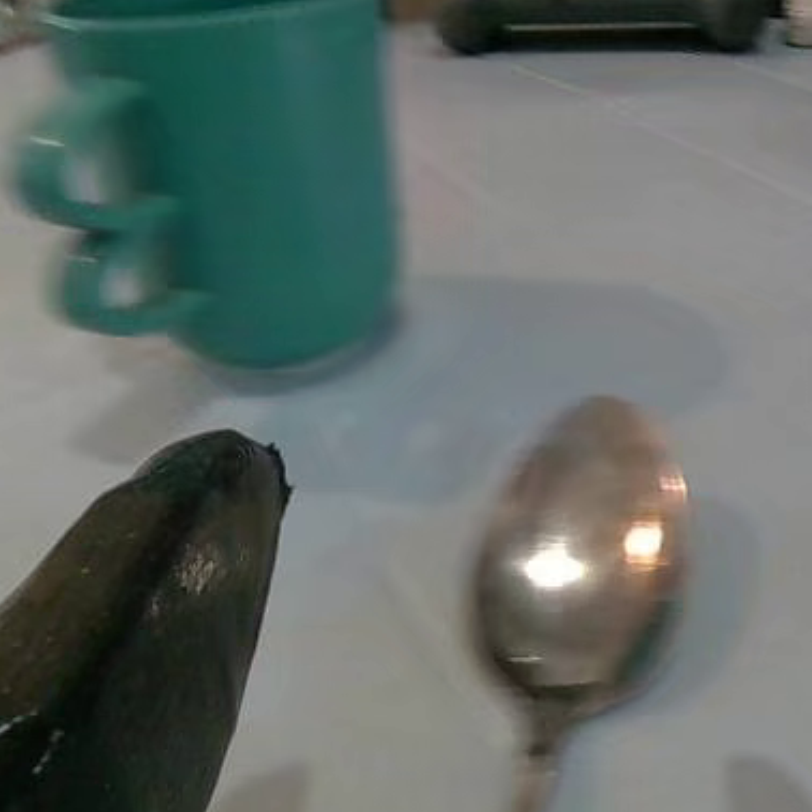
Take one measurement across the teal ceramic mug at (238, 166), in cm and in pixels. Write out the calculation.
True size ~ 8.8 cm
Endpoints: (12, 182), (389, 156)
Size in the image = sqrt((389 - 12)**2 + (182 - 156)**2) = 378 px
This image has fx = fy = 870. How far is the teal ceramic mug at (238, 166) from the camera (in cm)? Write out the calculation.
Depth = focal length * true size / size in the image = 870 * 8.8 / 378 = 20.3 cm
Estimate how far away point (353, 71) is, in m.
0.20
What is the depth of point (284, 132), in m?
0.20
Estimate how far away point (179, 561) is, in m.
0.07
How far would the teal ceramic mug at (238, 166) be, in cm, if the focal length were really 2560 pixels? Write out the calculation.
Depth = focal length * true size / size in the image = 2560 * 8.8 / 378 = 59.6 cm
